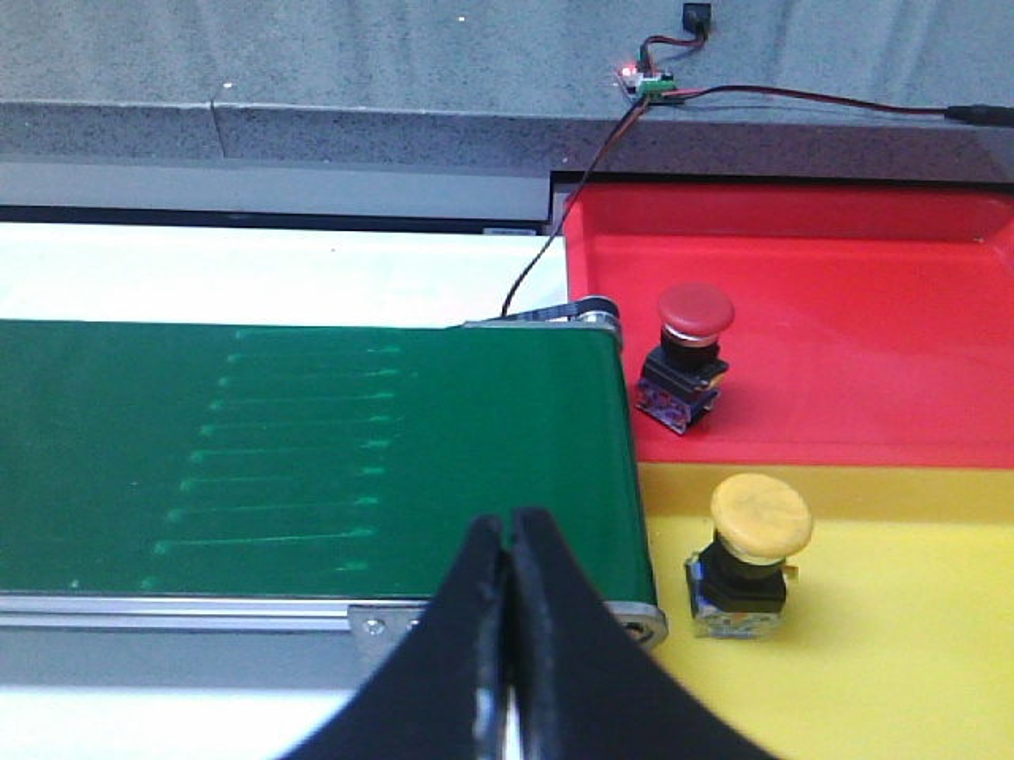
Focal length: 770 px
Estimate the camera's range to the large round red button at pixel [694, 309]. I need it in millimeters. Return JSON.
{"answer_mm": 384}
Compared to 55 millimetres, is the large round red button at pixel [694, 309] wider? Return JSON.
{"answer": false}
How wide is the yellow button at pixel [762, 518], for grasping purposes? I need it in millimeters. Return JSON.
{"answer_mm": 36}
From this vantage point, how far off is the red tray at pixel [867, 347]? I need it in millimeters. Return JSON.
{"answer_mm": 480}
